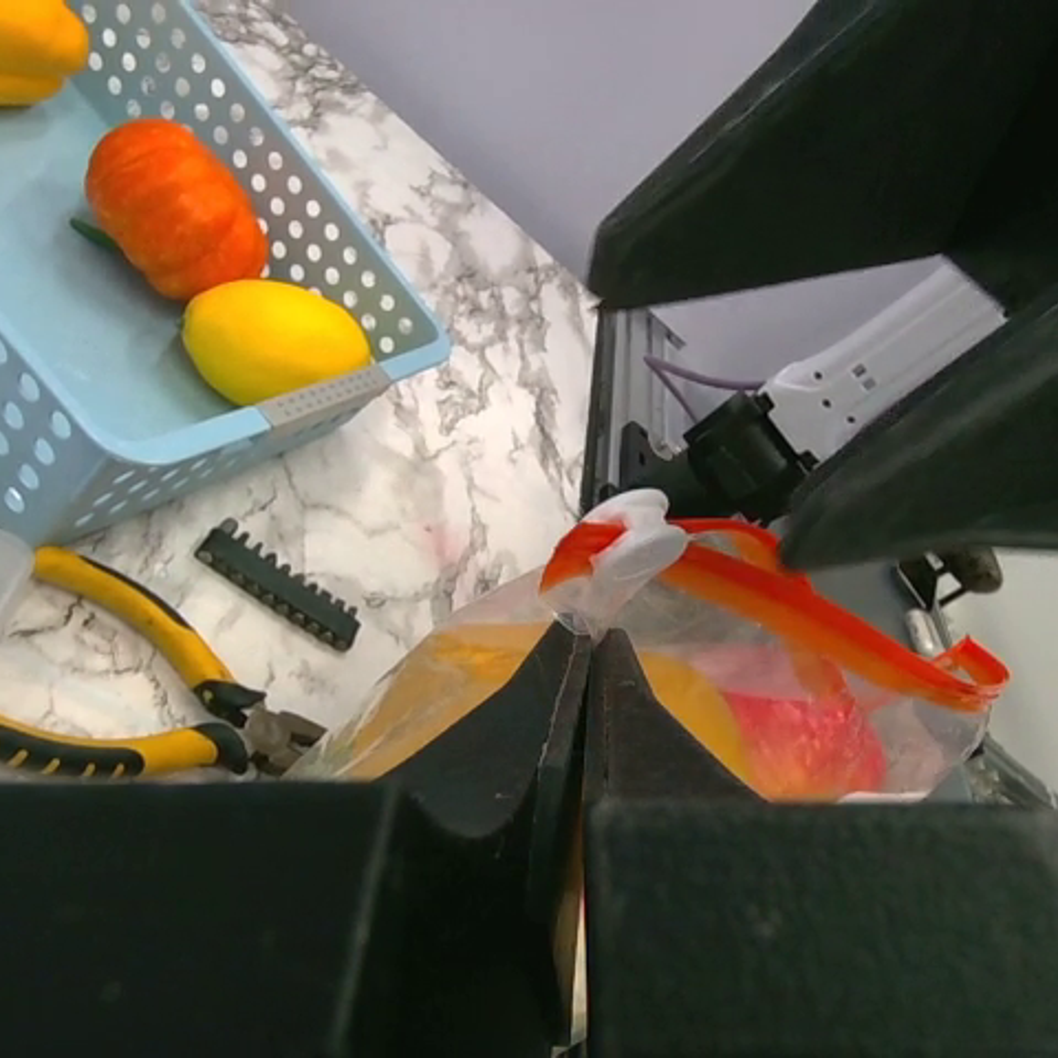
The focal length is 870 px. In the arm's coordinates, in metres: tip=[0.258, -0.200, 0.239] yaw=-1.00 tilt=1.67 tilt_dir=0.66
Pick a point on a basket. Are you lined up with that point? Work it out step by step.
Basket: pixel (60, 402)
Spot straight below the gripper: (586, 648)
Gap right in the image ≈ -0.100 m
Gap up in the image ≈ 0.124 m
Image right, in the arm's axes = (cos(yaw), sin(yaw)) = (cos(-1.00), sin(-1.00)) = (0.540, -0.841)
Image up, in the arm's axes = (-sin(yaw), cos(yaw)) = (0.841, 0.540)
Move = gap right × image right + gap up × image up = -0.100 × (0.540, -0.841) + 0.124 × (0.841, 0.540) = (0.050, 0.151) m
New position = tip + move = (0.258, -0.200) + (0.050, 0.151) = (0.308, -0.049) m
Distance to move = √(0.050² + 0.151²) = 0.159 m
Lined up (within 0.02 m)? 0.159 ≥ 0.02, so no
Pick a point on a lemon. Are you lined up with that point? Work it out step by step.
Lemon: pixel (261, 340)
Spot straight below the gripper: (586, 648)
Gap right in the image ≈ -0.060 m
Gap up in the image ≈ 0.249 m
Image right, in the arm's axes = (cos(yaw), sin(yaw)) = (cos(-1.00), sin(-1.00)) = (0.540, -0.841)
Image up, in the arm's axes = (-sin(yaw), cos(yaw)) = (0.841, 0.540)
Move = gap right × image right + gap up × image up = -0.060 × (0.540, -0.841) + 0.249 × (0.841, 0.540) = (0.177, 0.185) m
New position = tip + move = (0.258, -0.200) + (0.177, 0.185) = (0.435, -0.015) m
Distance to move = √(0.177² + 0.185²) = 0.256 m
Lined up (within 0.02 m)? 0.256 ≥ 0.02, so no
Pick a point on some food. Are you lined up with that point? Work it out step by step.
Food: pixel (179, 214)
Spot straight below the gripper: (586, 648)
Gap right in the image ≈ -0.115 m
Gap up in the image ≈ 0.278 m
Image right, in the arm's axes = (cos(yaw), sin(yaw)) = (cos(-1.00), sin(-1.00)) = (0.540, -0.841)
Image up, in the arm's axes = (-sin(yaw), cos(yaw)) = (0.841, 0.540)
Move = gap right × image right + gap up × image up = -0.115 × (0.540, -0.841) + 0.278 × (0.841, 0.540) = (0.172, 0.247) m
New position = tip + move = (0.258, -0.200) + (0.172, 0.247) = (0.430, 0.047) m
Distance to move = √(0.172² + 0.247²) = 0.301 m
Lined up (within 0.02 m)? 0.301 ≥ 0.02, so no
